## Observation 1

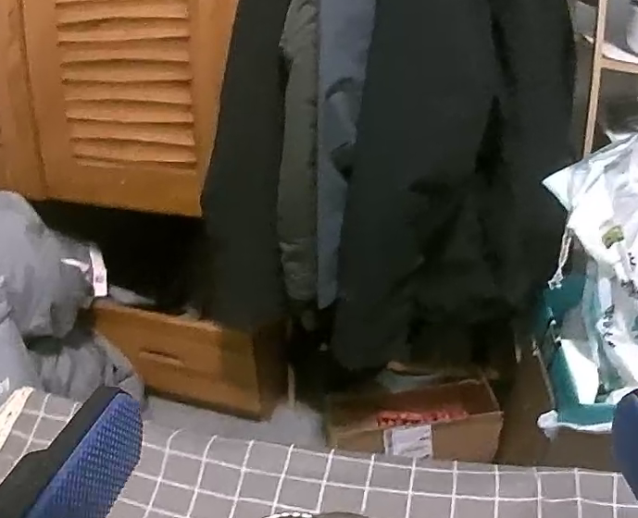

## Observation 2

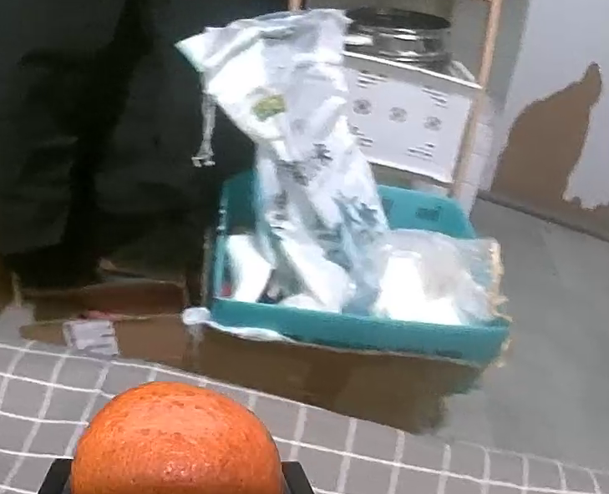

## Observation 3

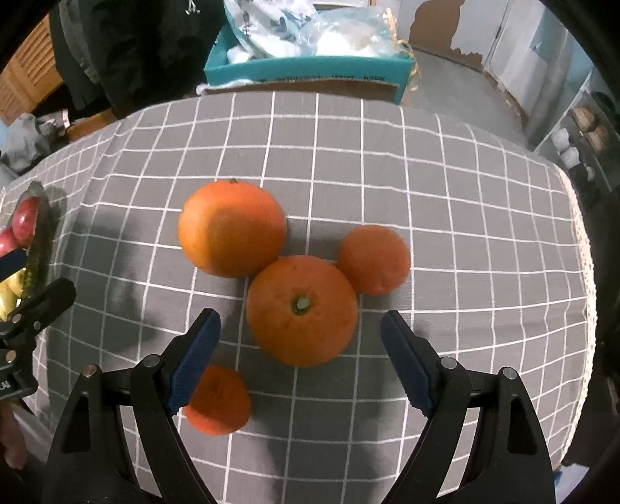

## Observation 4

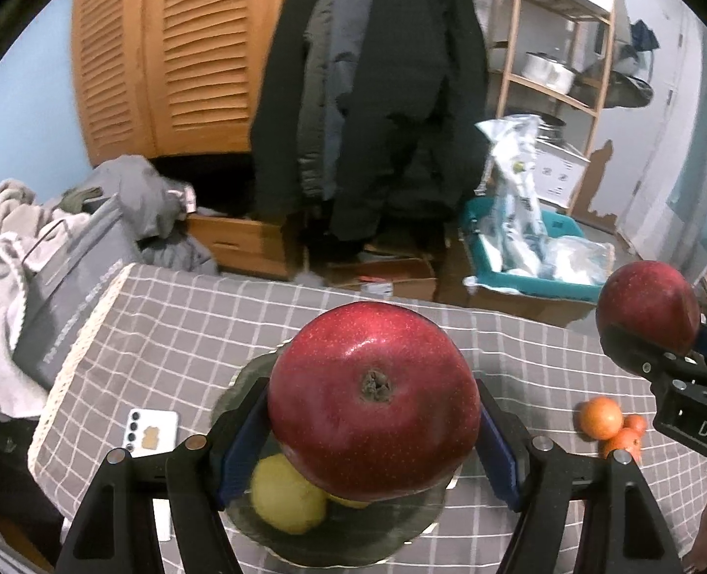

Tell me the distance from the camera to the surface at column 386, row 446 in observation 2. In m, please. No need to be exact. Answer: 0.38
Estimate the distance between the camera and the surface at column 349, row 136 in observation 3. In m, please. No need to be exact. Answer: 0.19
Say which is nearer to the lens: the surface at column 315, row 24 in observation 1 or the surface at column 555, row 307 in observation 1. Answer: surface at column 315, row 24 in observation 1
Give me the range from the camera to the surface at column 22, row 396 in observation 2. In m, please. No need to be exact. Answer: 0.35
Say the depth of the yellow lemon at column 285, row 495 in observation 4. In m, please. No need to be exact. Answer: 0.20
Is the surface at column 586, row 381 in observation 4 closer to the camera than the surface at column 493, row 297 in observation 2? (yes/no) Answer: yes
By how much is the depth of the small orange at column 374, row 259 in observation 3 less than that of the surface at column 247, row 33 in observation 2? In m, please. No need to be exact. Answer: 0.38
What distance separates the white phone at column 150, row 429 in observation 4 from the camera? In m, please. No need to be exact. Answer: 0.26
